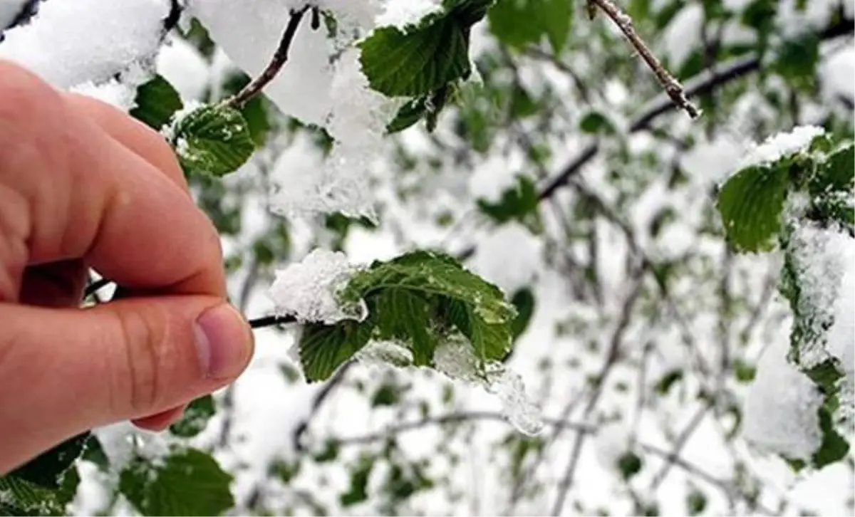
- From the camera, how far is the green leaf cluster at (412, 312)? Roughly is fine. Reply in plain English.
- Around 422mm.
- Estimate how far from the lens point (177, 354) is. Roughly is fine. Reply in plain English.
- It's about 359mm away.
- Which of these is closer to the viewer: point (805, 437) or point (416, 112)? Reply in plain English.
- Closer: point (416, 112)
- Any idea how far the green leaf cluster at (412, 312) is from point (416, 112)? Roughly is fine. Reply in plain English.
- Roughly 66mm.
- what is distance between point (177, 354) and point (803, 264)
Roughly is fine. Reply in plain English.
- About 166mm.
